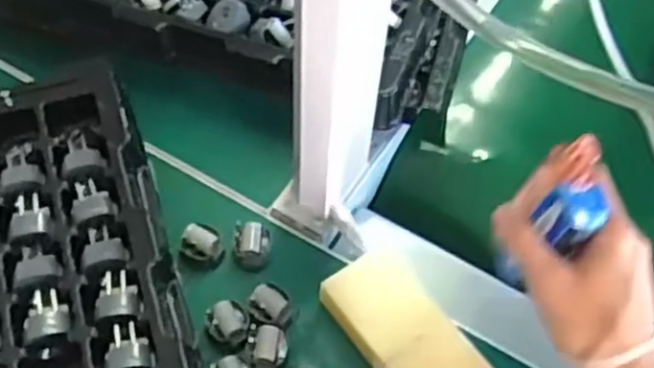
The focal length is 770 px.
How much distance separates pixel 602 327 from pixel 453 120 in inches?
11.59

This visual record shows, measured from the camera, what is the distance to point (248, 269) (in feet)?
1.61

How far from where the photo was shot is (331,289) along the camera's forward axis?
458 millimetres

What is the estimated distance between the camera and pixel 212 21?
0.52 m

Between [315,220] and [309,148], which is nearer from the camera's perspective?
[309,148]

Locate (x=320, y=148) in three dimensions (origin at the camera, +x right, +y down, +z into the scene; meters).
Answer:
(-0.004, -0.021, 0.441)

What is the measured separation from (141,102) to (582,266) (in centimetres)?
33.9

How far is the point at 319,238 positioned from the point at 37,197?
0.580 feet

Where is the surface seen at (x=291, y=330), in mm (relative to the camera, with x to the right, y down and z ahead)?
(-22, 90, 472)

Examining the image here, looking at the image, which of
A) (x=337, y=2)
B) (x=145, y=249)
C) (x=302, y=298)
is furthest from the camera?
(x=302, y=298)

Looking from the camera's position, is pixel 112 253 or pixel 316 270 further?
pixel 316 270

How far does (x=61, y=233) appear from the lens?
17.32 inches

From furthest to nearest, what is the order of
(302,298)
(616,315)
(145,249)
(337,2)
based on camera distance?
(302,298) → (145,249) → (616,315) → (337,2)

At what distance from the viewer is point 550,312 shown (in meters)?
0.40

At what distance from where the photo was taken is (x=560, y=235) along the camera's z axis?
0.41 m

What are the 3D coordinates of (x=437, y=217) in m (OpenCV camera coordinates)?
(0.108, 0.032, 0.746)

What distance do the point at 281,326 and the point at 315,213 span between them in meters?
0.08

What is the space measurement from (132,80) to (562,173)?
1.045ft

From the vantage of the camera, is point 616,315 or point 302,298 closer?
point 616,315

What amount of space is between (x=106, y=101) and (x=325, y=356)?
0.21 m

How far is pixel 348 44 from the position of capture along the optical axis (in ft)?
1.23

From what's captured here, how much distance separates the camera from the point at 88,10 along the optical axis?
558 millimetres

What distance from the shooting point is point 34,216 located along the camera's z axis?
45.5cm
